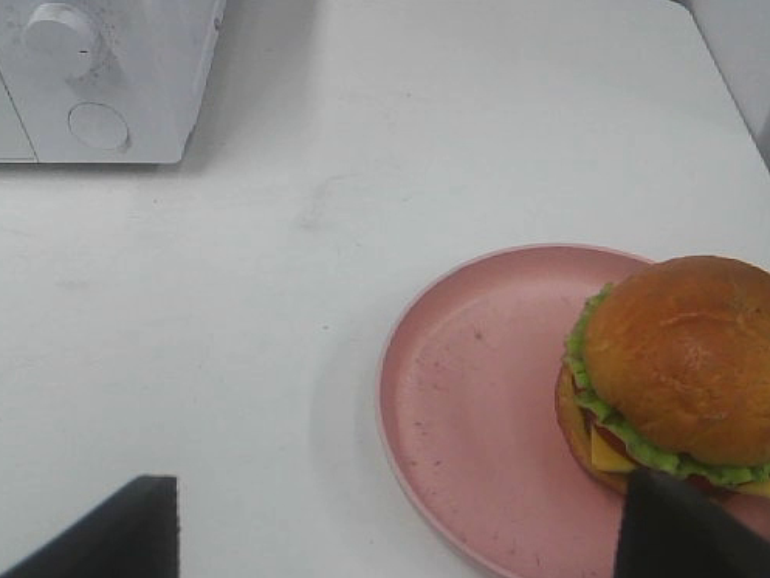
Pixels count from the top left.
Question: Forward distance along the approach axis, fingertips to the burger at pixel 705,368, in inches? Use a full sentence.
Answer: The fingertips would draw level with the burger at pixel 705,368 after a forward move of 7.0in.

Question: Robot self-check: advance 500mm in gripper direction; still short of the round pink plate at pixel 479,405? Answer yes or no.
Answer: No.

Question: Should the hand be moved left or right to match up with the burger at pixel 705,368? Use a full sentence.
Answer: To bring the tool in line with the burger at pixel 705,368, nudge it right.

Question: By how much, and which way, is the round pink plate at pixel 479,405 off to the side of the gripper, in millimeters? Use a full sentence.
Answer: The lateral shift required before the jaws line up with the round pink plate at pixel 479,405 is 48mm right.

